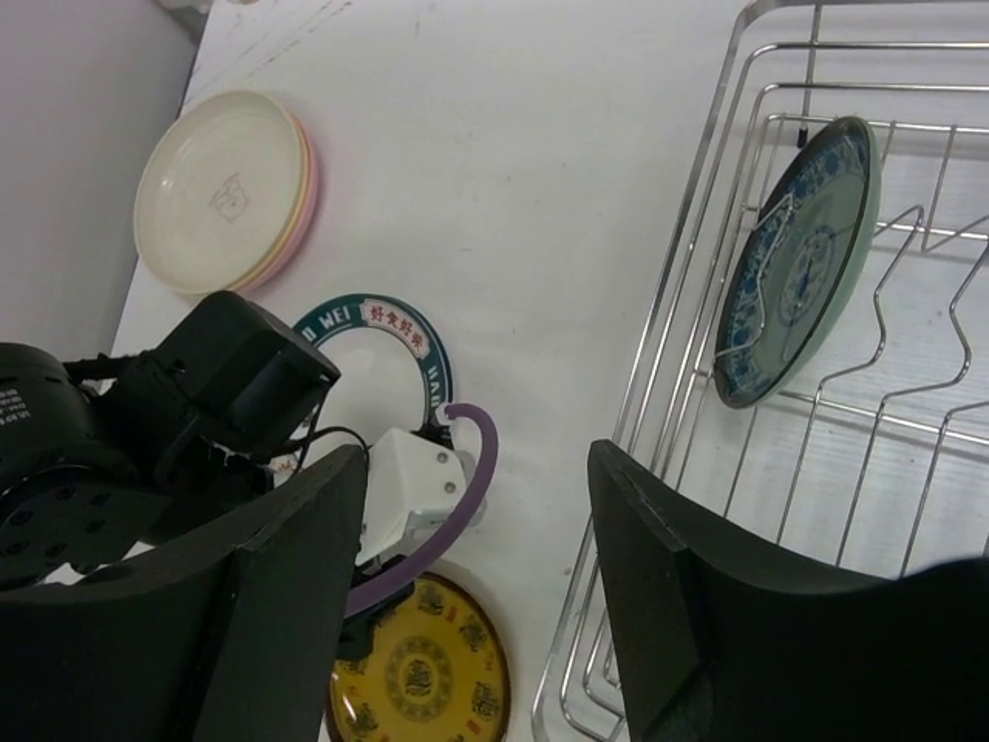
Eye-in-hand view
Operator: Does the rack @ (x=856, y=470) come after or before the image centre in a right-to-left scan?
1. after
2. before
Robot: 2
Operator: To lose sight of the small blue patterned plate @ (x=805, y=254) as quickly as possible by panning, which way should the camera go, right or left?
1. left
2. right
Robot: 1
